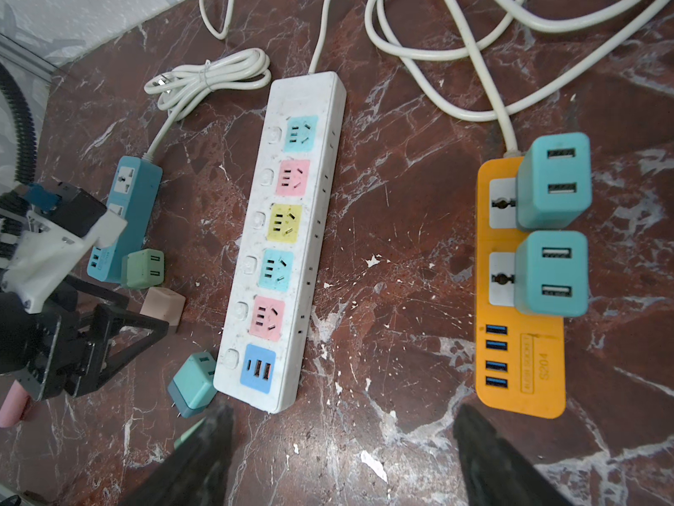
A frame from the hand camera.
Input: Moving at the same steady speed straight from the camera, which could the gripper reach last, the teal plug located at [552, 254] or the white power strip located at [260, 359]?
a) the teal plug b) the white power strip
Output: b
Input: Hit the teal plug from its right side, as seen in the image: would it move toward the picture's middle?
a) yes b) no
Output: a
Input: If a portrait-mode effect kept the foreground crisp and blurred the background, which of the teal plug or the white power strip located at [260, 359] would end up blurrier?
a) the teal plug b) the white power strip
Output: b
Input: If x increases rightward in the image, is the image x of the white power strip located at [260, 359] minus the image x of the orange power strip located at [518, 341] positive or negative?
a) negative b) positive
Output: a
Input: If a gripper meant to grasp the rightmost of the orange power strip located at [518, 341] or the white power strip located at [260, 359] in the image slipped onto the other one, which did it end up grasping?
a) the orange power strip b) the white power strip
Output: b
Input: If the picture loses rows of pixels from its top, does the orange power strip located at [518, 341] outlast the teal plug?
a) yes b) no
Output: a
